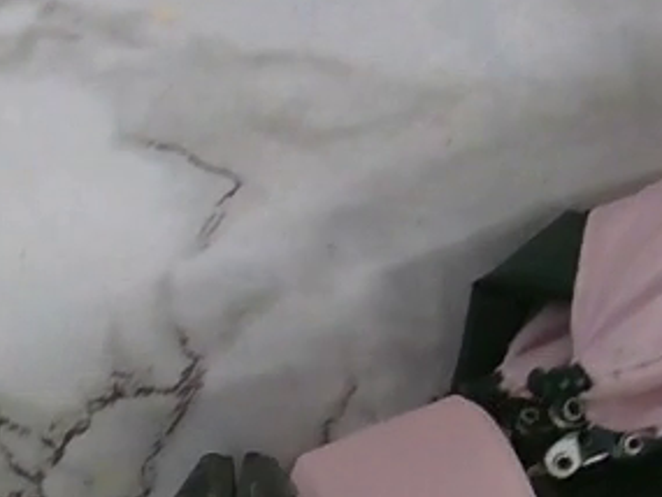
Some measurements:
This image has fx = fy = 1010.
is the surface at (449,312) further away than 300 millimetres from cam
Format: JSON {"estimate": false}
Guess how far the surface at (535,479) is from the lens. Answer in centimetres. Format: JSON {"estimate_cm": 12.5}
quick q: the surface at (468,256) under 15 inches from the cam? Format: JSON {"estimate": true}
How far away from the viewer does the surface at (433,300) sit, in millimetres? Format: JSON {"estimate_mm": 152}
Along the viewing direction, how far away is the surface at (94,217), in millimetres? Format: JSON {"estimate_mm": 138}
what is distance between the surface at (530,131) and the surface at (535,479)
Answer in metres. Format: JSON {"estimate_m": 0.052}
